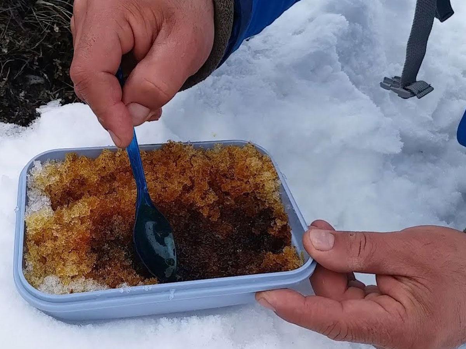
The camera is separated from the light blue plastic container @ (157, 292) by 34.9 centimetres.
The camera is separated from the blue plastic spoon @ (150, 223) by 37.5 centimetres.
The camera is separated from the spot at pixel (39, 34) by 56.5 centimetres.
